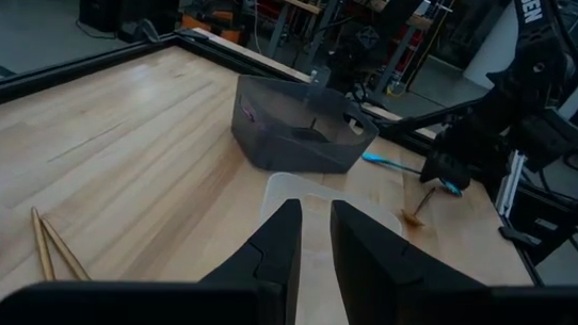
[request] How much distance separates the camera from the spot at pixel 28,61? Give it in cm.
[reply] 205.5 cm
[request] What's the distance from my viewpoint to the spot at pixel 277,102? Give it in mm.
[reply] 571 mm
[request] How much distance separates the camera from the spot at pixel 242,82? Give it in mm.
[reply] 488 mm
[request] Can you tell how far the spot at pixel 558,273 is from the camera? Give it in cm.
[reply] 218.9 cm
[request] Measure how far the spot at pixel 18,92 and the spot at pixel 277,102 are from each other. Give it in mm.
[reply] 347 mm
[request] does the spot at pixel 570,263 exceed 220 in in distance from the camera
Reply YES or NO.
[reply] NO
